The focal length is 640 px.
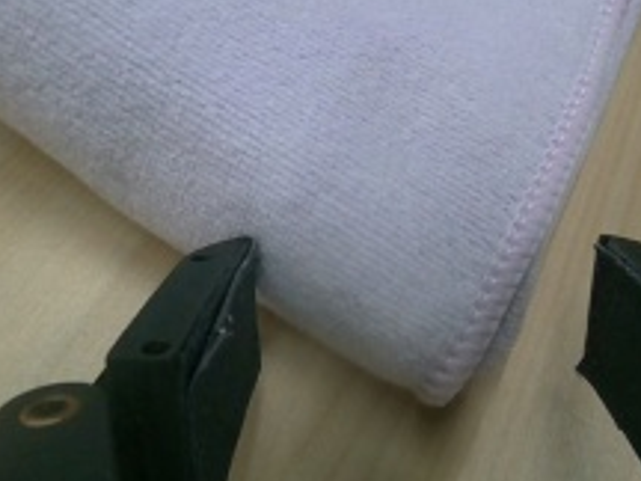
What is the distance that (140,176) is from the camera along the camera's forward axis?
0.099 metres

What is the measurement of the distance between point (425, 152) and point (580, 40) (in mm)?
58

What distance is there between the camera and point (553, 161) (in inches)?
4.09

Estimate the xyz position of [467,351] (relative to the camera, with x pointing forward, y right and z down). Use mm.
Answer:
(91, 21, 16)

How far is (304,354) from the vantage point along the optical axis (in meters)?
0.115

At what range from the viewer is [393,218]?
94 mm

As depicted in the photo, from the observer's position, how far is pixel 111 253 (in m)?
0.117

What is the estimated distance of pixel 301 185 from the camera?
95 mm

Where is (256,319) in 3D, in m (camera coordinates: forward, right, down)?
(0.092, -0.009, 0.011)

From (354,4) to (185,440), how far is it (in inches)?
3.34

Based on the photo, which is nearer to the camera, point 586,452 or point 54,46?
point 54,46

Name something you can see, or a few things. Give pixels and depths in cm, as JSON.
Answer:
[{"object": "towel", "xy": [327, 111], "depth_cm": 10.0}]

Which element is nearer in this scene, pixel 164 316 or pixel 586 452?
pixel 164 316

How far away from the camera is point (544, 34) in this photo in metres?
0.129

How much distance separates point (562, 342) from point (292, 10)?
83mm

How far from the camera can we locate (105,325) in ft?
0.367

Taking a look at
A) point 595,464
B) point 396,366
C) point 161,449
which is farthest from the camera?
point 595,464
